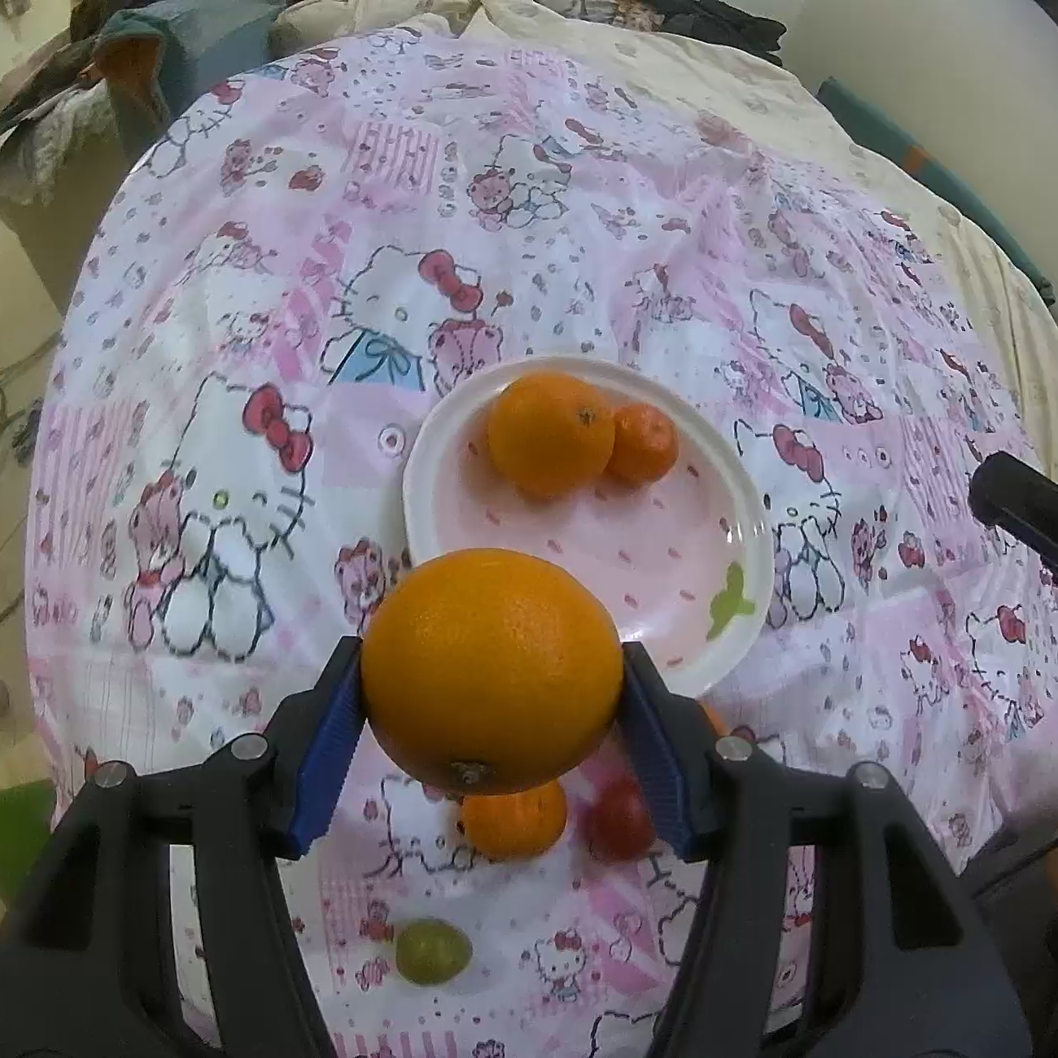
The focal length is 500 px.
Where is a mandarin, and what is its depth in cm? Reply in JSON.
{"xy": [643, 443], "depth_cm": 25.2}
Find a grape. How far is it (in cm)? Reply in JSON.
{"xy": [432, 951], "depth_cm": 14.1}
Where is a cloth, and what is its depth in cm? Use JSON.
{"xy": [227, 341], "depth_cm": 22.8}
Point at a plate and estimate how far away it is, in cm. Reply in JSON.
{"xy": [658, 561], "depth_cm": 26.0}
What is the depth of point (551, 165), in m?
0.37
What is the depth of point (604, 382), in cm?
28.1
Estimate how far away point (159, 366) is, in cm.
23.2
